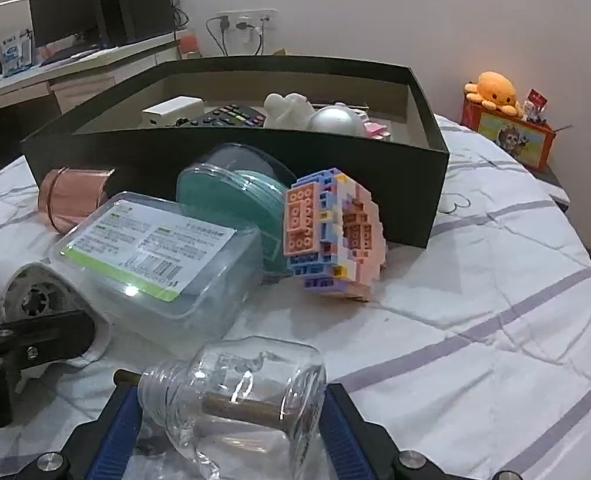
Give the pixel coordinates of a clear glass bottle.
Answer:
[241,415]

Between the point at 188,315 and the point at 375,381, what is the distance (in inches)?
2.86

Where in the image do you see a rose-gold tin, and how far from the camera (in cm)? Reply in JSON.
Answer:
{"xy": [73, 195], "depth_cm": 17.3}

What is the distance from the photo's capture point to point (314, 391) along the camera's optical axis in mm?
104

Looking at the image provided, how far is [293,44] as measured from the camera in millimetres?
1301

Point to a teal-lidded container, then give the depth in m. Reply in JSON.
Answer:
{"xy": [235, 186], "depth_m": 0.154}

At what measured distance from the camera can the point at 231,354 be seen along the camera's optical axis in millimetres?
111

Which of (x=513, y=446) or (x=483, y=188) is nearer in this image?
(x=513, y=446)

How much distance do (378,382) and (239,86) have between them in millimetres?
354

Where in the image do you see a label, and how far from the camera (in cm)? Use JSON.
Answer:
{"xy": [158, 262], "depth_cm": 13.4}

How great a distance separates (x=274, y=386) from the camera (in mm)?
102

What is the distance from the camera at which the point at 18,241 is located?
0.635ft

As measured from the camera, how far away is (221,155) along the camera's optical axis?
0.168 m

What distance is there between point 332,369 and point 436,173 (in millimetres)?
104

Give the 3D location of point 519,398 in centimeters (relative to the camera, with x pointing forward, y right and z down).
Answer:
(11.8, 9.6, 5.8)

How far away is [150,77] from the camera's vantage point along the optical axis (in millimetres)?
361

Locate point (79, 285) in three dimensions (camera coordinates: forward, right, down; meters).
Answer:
(0.124, -0.084, 0.016)

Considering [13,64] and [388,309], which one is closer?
[388,309]

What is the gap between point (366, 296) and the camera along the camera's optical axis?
155 mm

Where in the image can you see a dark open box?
(429,133)

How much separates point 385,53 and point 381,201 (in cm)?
129.5

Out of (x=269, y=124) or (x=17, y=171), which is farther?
(x=17, y=171)

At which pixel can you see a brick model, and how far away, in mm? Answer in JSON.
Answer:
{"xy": [332, 233], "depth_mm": 135}
